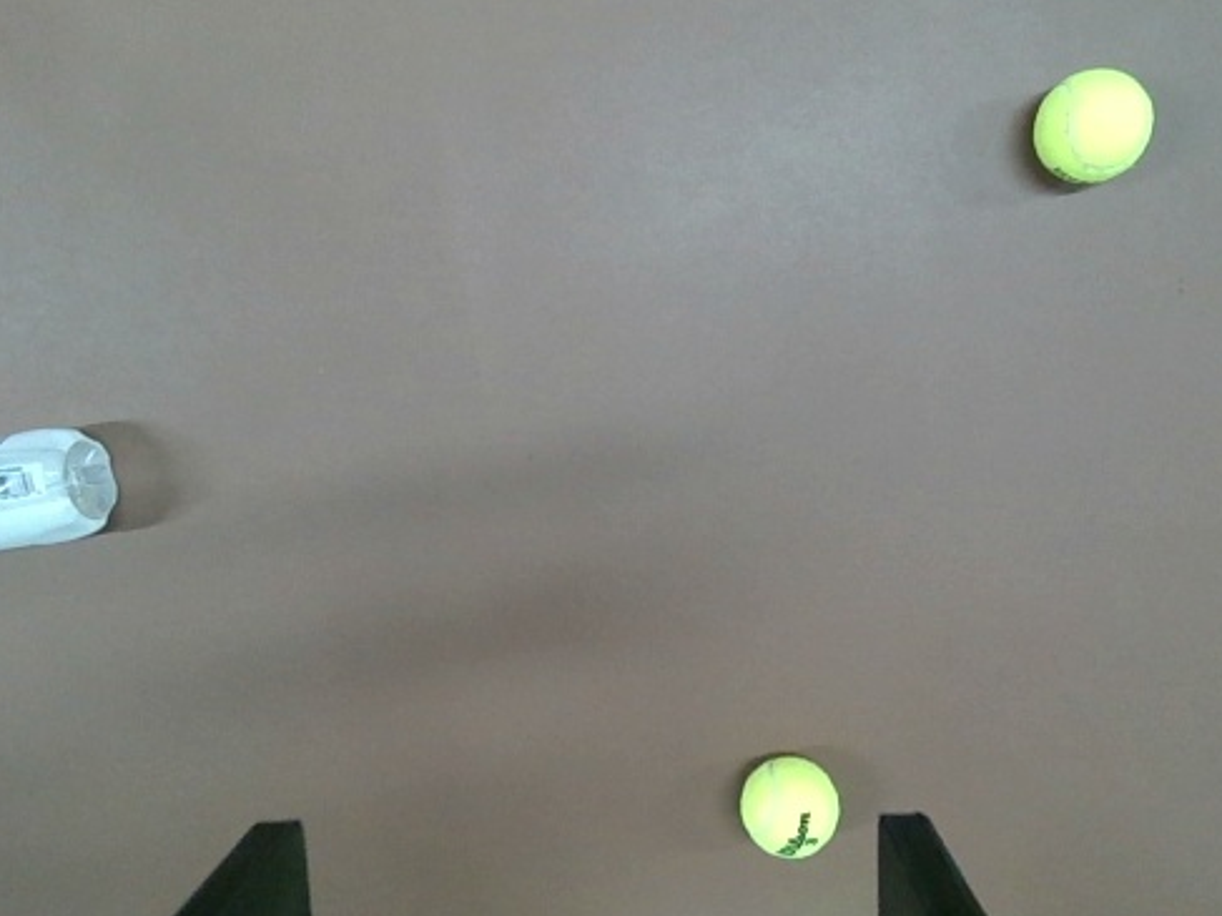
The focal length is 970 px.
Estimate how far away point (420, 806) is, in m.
0.718
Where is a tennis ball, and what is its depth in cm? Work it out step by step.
Position in the image: (1095, 116)
Opposite edges: (1035, 125), (1152, 125)
Span in pixels = 1152 - 1035 = 117 px
Physical span ~ 6.5 cm
Depth = focal length * physical span / span in pixels = 970 * 6.5 / 117 = 53.9 cm
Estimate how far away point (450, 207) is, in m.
0.630
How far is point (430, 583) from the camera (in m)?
0.683
